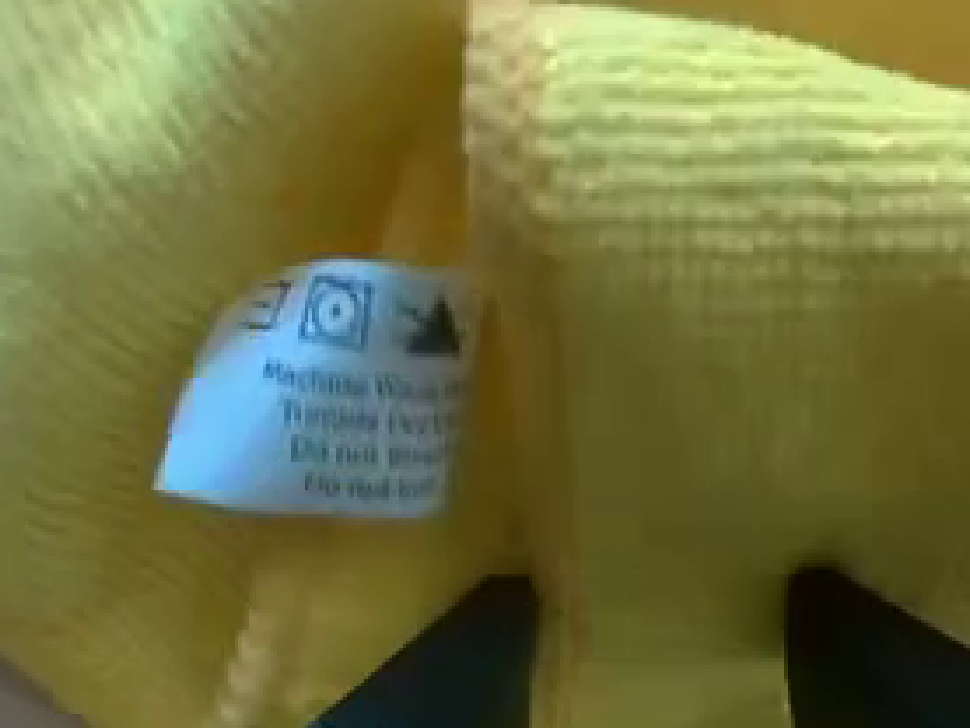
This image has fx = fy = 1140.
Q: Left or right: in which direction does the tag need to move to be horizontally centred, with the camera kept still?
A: right
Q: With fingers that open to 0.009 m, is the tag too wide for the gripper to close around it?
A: Yes
